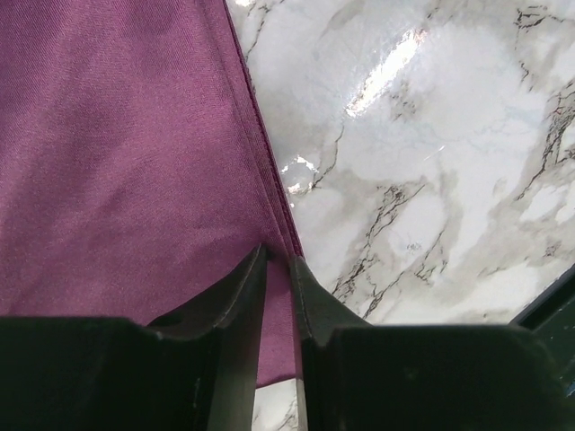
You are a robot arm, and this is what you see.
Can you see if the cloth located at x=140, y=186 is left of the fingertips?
yes

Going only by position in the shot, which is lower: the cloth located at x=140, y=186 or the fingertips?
In the shot, the fingertips appear lower than the cloth located at x=140, y=186.

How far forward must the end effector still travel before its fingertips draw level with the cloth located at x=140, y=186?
2.0cm from the fingertips.

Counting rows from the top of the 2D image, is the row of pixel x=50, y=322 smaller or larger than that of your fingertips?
The row number is larger for pixel x=50, y=322.

